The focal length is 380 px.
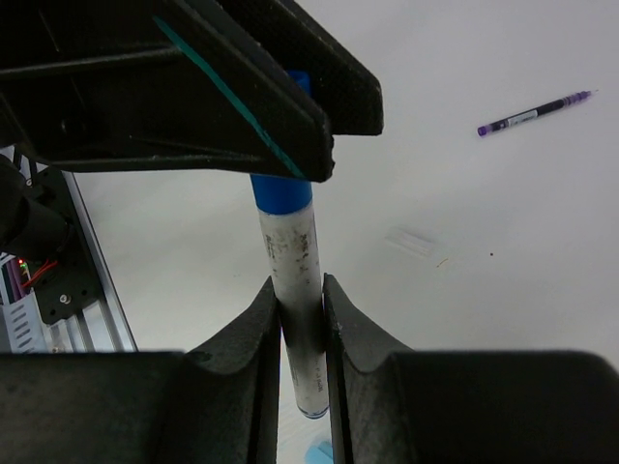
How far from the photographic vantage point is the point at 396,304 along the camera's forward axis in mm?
351

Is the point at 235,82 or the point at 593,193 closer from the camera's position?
the point at 235,82

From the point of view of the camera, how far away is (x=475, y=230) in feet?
1.182

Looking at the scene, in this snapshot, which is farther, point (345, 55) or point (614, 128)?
point (614, 128)

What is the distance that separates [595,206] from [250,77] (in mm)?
393

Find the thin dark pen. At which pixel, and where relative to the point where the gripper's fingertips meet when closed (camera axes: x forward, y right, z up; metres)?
[535, 113], offset (0.232, 0.234, 0.142)

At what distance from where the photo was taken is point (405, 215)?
1.241 ft

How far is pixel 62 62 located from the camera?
80 millimetres

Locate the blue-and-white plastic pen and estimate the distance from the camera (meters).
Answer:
[295, 280], 0.109 meters

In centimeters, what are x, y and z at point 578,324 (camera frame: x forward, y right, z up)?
(31.6, 22.9, -7.7)

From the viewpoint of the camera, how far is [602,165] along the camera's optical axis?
0.358m

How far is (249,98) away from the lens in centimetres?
6.9

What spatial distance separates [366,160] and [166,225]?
234 mm

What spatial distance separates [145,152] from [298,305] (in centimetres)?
6.0

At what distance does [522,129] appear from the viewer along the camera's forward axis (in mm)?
386

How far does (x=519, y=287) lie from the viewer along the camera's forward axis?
1.098 ft

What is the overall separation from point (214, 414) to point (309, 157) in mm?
45

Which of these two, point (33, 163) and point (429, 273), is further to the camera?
point (33, 163)

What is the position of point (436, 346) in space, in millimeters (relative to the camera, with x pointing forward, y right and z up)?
(332, 114, -100)
